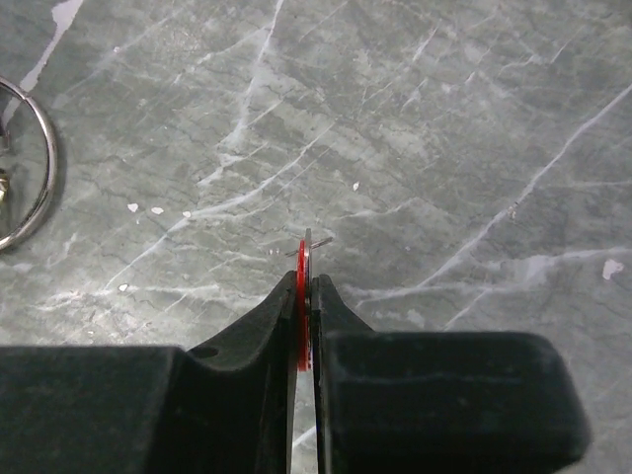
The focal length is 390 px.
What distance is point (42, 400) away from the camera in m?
0.033

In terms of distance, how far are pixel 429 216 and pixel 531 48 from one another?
8.5cm

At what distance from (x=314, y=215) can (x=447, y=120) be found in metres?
0.070

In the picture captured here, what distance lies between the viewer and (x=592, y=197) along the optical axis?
165 mm

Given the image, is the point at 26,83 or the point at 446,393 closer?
the point at 446,393

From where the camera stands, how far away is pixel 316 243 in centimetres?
16.7

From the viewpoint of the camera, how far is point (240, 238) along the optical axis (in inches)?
6.60

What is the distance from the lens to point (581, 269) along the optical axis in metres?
0.164

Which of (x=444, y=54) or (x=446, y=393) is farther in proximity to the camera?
(x=444, y=54)

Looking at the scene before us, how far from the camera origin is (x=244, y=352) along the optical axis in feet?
0.254

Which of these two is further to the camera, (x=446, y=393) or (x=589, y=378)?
(x=589, y=378)

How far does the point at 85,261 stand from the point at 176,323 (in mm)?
49

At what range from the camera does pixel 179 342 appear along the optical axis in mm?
168

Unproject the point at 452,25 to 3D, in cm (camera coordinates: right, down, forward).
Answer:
(5.6, -9.0, 16.6)

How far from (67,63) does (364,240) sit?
152 mm

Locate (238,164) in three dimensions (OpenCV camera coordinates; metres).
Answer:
(-0.037, -0.030, 0.168)

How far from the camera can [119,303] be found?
0.553 feet

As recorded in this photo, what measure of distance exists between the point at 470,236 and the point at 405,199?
1.26 inches

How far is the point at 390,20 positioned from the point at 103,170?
0.464ft

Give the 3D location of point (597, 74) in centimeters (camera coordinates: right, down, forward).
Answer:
(11.8, -6.8, 16.5)

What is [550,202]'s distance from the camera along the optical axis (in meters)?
0.165
